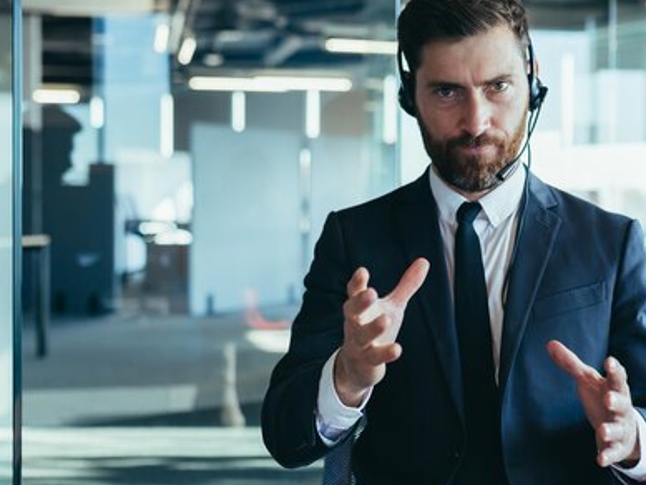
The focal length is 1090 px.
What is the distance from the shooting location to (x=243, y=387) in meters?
5.66

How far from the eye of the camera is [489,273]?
1.50 meters

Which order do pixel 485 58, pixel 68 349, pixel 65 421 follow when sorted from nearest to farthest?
pixel 485 58, pixel 65 421, pixel 68 349

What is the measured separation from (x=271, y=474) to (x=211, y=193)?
6.50 feet

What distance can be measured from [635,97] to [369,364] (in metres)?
3.45

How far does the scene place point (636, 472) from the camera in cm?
130

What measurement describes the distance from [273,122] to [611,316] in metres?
4.46

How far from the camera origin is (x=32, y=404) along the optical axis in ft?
19.6

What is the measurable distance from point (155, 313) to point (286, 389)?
16.2ft

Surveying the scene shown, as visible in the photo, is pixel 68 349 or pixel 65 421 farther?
pixel 68 349

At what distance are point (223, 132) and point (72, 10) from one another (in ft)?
4.32

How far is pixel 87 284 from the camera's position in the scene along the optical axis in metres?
6.61

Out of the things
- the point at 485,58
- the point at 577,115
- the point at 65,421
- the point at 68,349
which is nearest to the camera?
the point at 485,58

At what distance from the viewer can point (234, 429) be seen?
205 inches

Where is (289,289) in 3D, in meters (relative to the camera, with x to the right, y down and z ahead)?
(-0.18, 0.26, 6.00)

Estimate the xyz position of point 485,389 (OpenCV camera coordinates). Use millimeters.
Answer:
(213, 192, 1415)

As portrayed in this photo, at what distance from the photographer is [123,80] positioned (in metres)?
6.17

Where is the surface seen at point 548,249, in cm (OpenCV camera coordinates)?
(30, 1, 145)

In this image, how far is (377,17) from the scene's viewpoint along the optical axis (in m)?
5.56

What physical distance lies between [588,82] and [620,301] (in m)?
3.48

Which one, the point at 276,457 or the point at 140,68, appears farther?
the point at 140,68

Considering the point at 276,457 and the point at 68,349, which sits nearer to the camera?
the point at 276,457

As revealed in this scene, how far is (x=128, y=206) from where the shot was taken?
20.4ft
